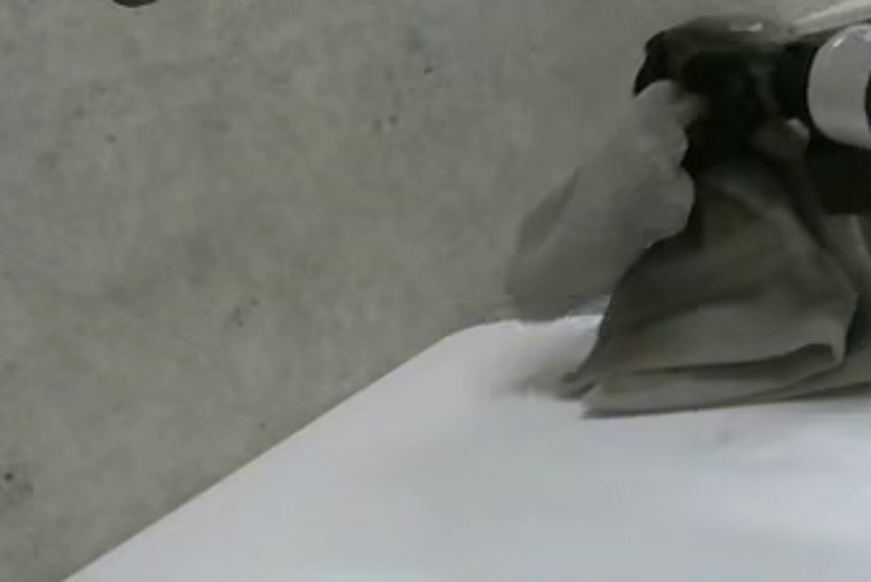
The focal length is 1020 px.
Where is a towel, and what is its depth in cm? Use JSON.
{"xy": [748, 296], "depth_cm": 59.6}
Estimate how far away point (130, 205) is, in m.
0.723
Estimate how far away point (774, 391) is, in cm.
60.4
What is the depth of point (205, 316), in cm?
76.3
